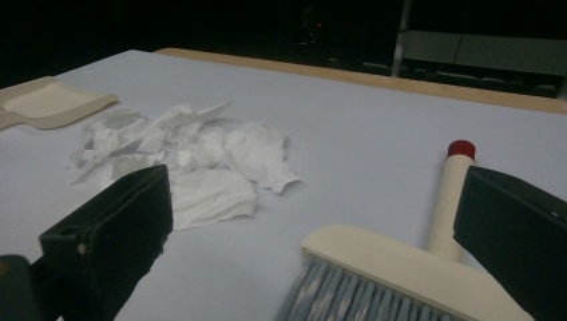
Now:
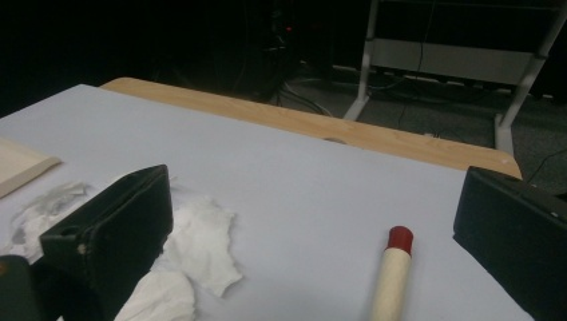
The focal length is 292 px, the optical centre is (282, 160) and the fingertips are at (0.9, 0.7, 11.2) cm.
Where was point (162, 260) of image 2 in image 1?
[220, 165]
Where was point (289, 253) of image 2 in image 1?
[344, 165]
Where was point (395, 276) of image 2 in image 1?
[460, 173]
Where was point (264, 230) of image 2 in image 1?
[316, 148]
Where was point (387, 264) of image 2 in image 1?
[450, 167]
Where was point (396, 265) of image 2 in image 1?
[460, 166]
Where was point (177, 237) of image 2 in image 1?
[232, 150]
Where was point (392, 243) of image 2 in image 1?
[454, 152]
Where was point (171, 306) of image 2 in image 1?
[233, 197]
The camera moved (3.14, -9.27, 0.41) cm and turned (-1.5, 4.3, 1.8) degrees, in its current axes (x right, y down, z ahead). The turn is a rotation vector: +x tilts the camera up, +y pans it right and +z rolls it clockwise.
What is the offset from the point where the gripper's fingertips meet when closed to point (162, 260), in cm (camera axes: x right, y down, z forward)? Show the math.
Match in image 1: (220, 165)
Lens distortion: small
Without the rotation = (220, 165) rotated by (1.5, -4.3, -1.8) degrees = (197, 160)
Shift in y = 160 - 260 = -100 px
Pixels from centre = 160 - 160 = 0 px
Depth = (focal length * move down - pixels from centre * move ahead) / shift = (292 * (-9.27) - 0 * 0.41) / (-100) = (-2706.84 - 0) / (-100) = -2706.84 / (-100) = 27.1 cm
Right of the camera: about -11.3 cm
Down from the camera: about 9.4 cm
Offset = (right, down, depth) - fingertips = (-11.3, 9.4, 27.1) - (0.9, 0.7, 11.2) = (-12.2, 8.7, 15.9) cm
Is that point where the fingertips would close? no
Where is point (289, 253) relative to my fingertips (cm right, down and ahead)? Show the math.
Match in image 1: (344, 165)
Lens distortion: small
Without the rotation = (344, 165) rotated by (1.5, -4.3, -1.8) degrees = (321, 156)
Shift in y = 156 - 253 = -97 px
Pixels from centre = 156 - 160 = -4 px
Depth = (focal length * move down - pixels from centre * move ahead) / shift = (292 * (-9.27) - (-4) * 0.41) / (-97) = (-2706.84 - (-1.64)) / (-97) = -2705.2 / (-97) = 27.9 cm
Right of the camera = (x - centre x) * depth / focal length = (289 - 282) * 27.9 / 292 = 0.7 cm
Down from the camera = (y - centre y) * depth / focal length = (253 - 160) * 27.9 / 292 = 8.9 cm
Offset = (right, down, depth) - fingertips = (0.7, 8.9, 27.9) - (0.9, 0.7, 11.2) = (-0.2, 8.2, 16.7) cm
Is that point where the fingertips would close? no
